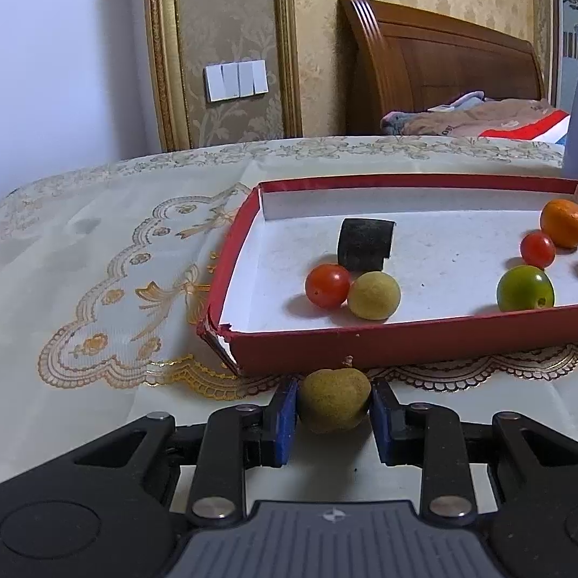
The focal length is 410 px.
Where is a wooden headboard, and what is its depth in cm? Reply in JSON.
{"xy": [419, 60], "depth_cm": 124.4}
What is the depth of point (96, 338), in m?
0.219
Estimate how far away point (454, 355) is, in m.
0.191
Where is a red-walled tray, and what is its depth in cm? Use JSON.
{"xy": [461, 228], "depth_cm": 32.0}
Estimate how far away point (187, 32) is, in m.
0.725
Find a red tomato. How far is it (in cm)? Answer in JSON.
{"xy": [329, 281], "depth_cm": 22.5}
